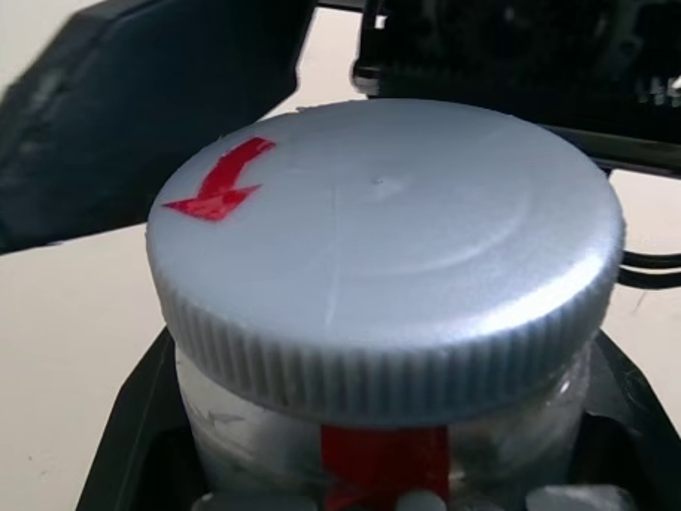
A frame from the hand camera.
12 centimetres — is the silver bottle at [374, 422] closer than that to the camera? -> yes
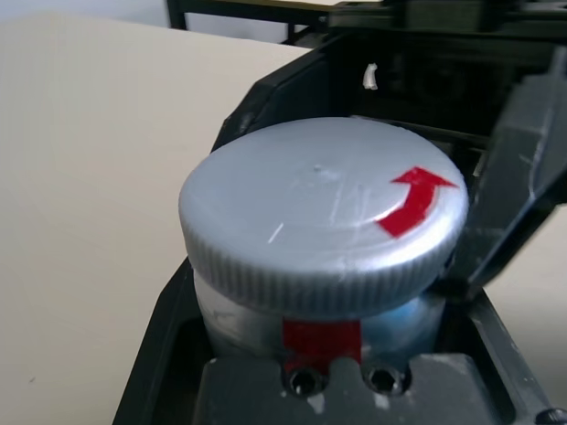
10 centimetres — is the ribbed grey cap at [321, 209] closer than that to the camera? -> yes
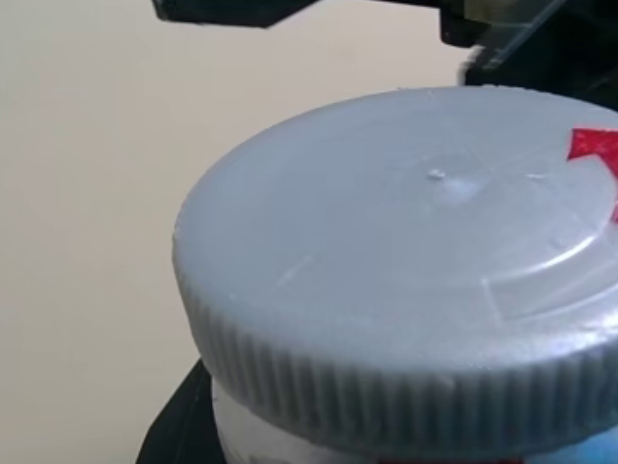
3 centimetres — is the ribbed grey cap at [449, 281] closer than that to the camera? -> no
